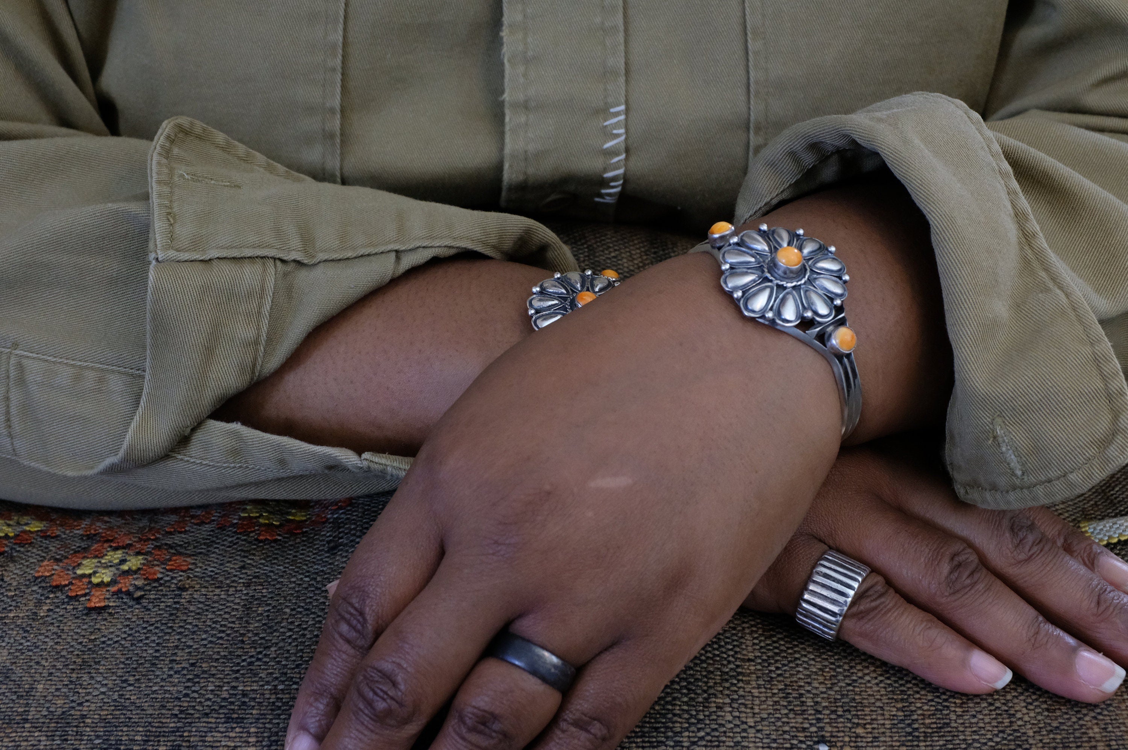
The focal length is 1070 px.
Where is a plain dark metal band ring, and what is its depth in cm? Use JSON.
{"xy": [532, 660], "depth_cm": 24.4}
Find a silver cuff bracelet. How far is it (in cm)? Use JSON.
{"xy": [793, 296], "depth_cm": 26.9}
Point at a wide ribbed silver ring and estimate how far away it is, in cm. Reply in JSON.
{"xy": [829, 593], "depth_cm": 29.1}
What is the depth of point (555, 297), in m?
0.312
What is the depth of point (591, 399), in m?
0.254
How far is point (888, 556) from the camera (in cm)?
30.2
